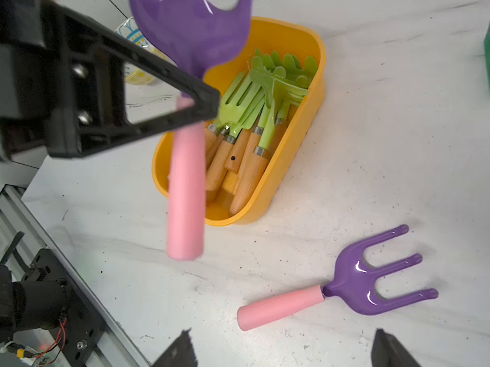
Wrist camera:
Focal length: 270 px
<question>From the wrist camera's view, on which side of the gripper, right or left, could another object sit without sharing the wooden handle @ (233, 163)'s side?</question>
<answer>Right.</answer>
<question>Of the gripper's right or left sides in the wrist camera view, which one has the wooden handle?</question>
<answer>Left.</answer>
